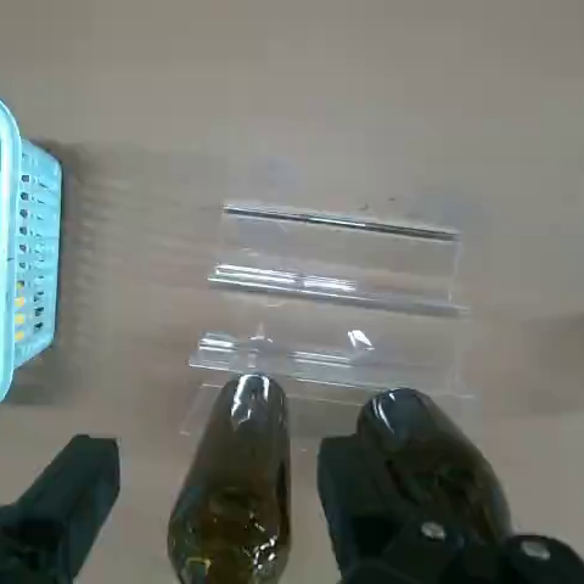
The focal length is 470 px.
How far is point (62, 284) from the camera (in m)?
0.615
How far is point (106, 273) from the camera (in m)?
0.610
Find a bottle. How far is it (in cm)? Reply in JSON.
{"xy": [230, 532], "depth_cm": 24.6}
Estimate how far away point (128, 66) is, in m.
0.578
